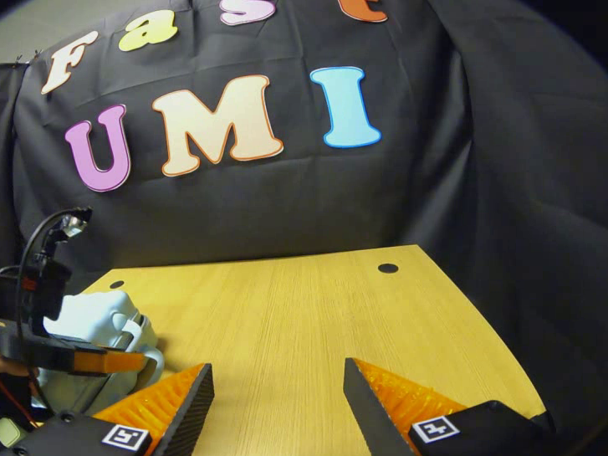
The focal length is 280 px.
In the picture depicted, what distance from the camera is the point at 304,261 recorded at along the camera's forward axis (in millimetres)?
816

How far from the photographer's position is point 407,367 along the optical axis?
0.375 m

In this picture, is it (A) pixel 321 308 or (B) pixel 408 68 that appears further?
(B) pixel 408 68

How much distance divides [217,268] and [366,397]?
758 millimetres

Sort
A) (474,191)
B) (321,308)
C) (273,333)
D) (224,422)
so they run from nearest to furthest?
(224,422), (273,333), (321,308), (474,191)

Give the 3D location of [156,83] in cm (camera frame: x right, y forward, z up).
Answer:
(-45.3, 65.5, 55.5)

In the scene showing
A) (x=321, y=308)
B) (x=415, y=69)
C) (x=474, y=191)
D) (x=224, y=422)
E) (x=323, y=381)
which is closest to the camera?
(x=224, y=422)

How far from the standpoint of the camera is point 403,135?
0.774 metres

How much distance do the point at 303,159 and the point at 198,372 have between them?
2.397 feet

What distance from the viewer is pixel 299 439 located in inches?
9.93

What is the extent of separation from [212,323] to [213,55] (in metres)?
0.896

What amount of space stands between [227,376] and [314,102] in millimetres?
816

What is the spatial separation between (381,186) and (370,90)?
1.160ft

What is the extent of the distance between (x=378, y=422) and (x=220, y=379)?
38.3 cm

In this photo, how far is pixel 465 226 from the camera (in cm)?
87.5

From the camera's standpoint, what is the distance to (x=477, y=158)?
77.3 cm

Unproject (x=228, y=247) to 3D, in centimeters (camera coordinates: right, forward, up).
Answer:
(-24.1, 83.4, -6.8)

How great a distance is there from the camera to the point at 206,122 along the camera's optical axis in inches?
28.12

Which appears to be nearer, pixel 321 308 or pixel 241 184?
pixel 321 308

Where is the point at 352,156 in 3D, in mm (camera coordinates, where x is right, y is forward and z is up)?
(150, 783, 246)

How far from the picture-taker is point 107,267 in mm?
806

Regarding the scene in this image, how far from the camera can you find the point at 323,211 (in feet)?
2.715

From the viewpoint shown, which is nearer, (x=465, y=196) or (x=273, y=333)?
(x=273, y=333)
